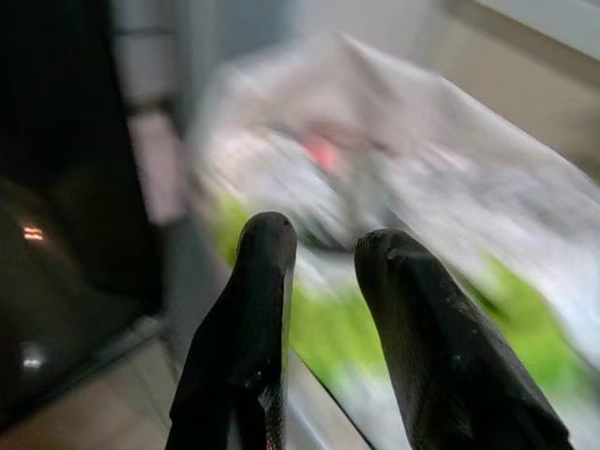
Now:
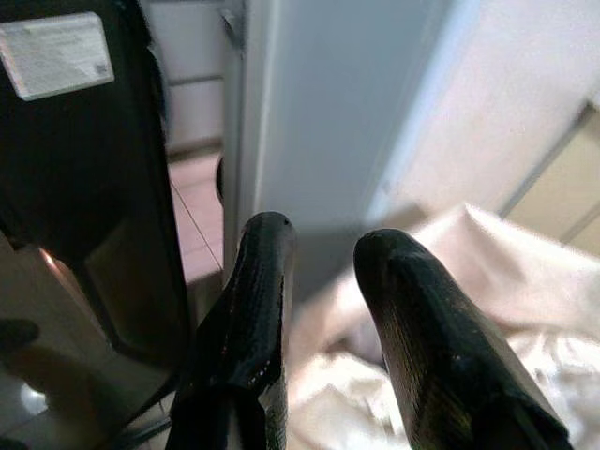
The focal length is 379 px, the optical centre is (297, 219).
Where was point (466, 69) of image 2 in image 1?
out of view
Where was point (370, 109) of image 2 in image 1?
out of view
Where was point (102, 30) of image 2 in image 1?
out of view
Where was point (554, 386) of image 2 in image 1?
[424, 176]
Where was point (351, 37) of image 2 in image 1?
out of view
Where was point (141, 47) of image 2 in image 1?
out of view
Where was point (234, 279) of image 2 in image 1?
on the gripper
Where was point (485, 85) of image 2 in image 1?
out of view
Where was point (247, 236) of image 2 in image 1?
on the gripper
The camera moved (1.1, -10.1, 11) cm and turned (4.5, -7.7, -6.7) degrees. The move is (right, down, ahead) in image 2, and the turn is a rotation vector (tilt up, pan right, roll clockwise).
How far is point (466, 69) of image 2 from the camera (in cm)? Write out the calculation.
Same point in image 1: out of view, so can't triangulate
Estimated depth ≈ 19.7 cm
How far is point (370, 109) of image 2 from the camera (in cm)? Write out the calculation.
Same point in image 1: out of view, so can't triangulate
Estimated depth ≈ 22.8 cm
